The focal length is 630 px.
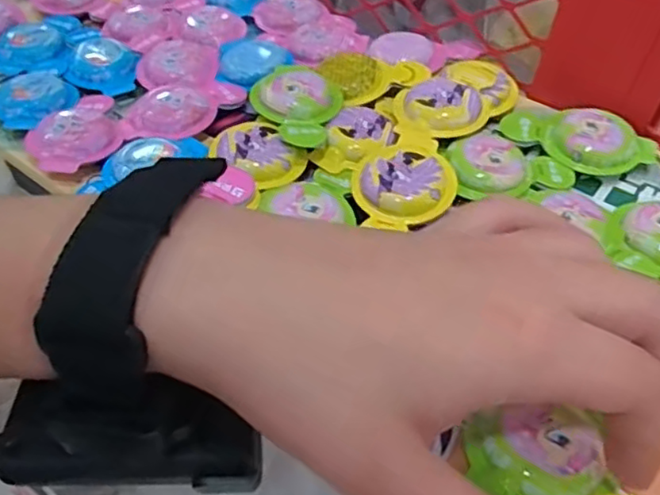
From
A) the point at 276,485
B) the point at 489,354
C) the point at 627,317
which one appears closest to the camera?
the point at 489,354

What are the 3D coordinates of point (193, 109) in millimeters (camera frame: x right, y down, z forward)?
(-69, -69, 309)

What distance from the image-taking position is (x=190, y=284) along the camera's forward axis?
0.147 metres

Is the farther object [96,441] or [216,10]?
[216,10]

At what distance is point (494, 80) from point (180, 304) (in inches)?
9.43

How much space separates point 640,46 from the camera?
30.6cm

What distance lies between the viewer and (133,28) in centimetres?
36.5

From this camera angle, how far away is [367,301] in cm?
14.9

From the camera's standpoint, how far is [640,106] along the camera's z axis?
32.0cm

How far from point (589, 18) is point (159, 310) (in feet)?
0.865

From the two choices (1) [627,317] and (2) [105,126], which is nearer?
(1) [627,317]

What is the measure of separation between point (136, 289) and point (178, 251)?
0.045ft

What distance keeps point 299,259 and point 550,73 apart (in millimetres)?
236

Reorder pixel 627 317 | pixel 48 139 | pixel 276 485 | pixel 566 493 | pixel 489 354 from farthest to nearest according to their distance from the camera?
1. pixel 48 139
2. pixel 276 485
3. pixel 566 493
4. pixel 627 317
5. pixel 489 354

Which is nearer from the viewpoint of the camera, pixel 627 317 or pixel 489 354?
pixel 489 354

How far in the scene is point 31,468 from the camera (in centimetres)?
16.8

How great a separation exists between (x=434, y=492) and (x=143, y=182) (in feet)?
0.356

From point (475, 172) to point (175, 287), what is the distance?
0.181m

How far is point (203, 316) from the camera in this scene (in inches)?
5.77

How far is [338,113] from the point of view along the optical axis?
306 mm

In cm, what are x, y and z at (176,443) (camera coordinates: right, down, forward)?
(-4.2, 5.2, 16.6)

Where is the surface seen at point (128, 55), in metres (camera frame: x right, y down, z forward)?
(-0.114, -0.107, 0.342)

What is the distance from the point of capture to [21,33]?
1.139 ft
